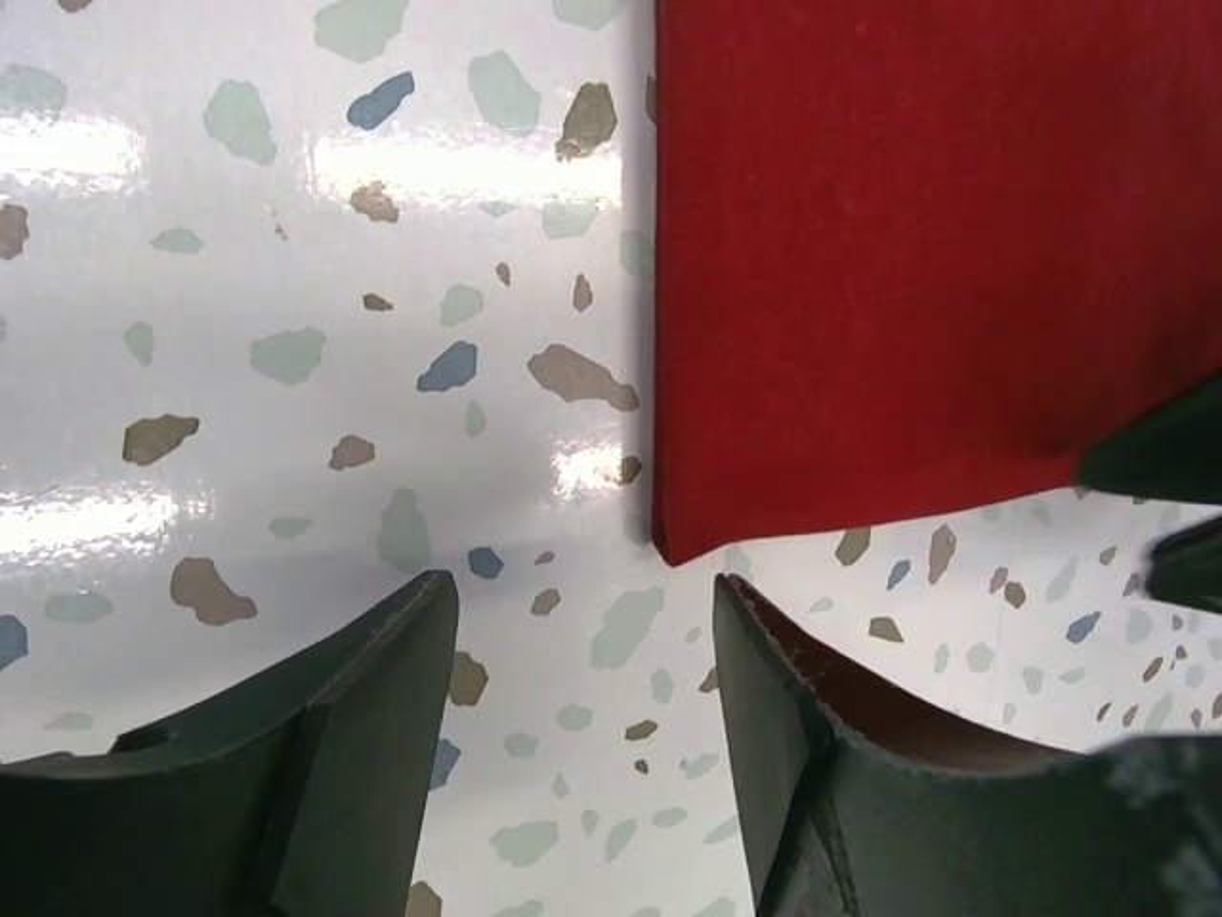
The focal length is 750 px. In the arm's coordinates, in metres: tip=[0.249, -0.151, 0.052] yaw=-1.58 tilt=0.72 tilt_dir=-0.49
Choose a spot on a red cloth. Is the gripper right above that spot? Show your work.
Red cloth: at (940, 211)
Where the gripper would land: (521, 525)
Error right in the picture ≈ 0.122 m
Error up in the picture ≈ 0.082 m
Picture right, in the arm's axes = (cos(yaw), sin(yaw)) = (cos(-1.58), sin(-1.58)) = (-0.009, -1.000)
Picture up, in the arm's axes = (-sin(yaw), cos(yaw)) = (1.000, -0.009)
Move = error right · picture right + error up · picture up = 0.122 · (-0.009, -1.000) + 0.082 · (1.000, -0.009) = (0.081, -0.123) m
Goal = tip + move = (0.249, -0.151) + (0.081, -0.123) = (0.330, -0.274) m
Length of the move = √(0.081² + (-0.123)²) = 0.147 m
Lined up (within 0.02 m)? 0.147 ≥ 0.02, so no
